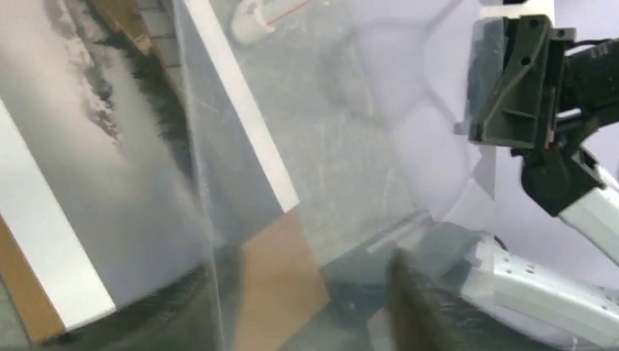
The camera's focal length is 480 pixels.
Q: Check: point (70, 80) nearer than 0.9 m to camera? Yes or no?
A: Yes
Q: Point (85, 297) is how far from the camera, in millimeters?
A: 331 mm
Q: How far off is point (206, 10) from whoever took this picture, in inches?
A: 20.8 in
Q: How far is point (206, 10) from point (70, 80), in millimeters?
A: 201 mm
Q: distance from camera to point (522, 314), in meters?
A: 0.534 m
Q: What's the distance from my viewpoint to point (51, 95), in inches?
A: 14.1 in
